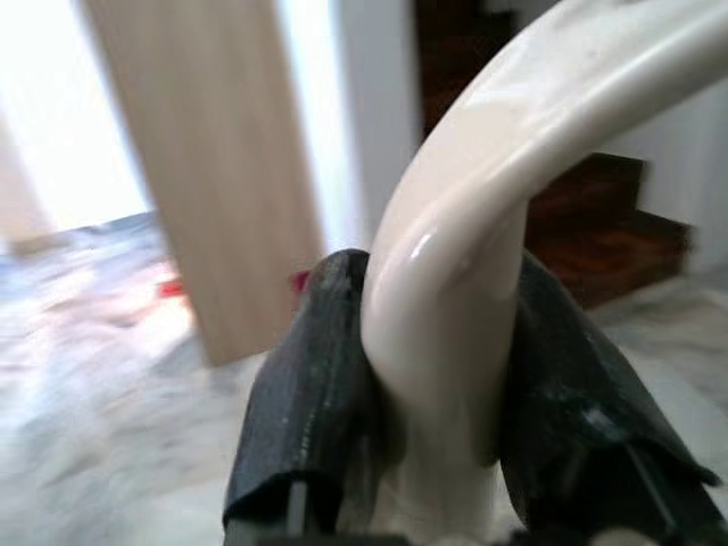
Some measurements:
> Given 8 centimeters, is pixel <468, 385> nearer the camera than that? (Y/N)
Y.
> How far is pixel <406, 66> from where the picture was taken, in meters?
0.871 meters.
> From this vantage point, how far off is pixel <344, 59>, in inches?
32.8 inches.
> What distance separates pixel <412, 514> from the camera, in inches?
3.0 inches.
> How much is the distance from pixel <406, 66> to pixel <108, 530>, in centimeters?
114.9 centimeters.
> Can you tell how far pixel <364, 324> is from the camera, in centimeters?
6.3 centimeters.
